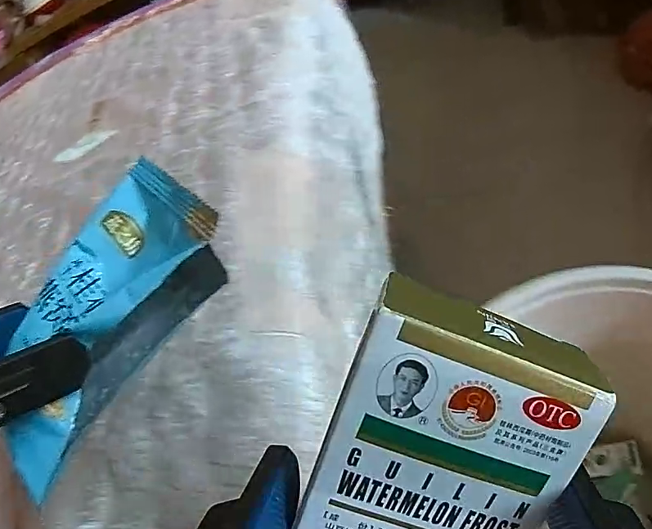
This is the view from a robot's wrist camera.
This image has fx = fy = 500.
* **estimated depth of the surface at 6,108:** 0.612 m
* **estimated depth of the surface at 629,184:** 0.777 m
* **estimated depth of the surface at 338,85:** 0.452 m
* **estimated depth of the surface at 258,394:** 0.200 m
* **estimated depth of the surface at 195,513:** 0.172 m
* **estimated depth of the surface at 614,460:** 0.376 m
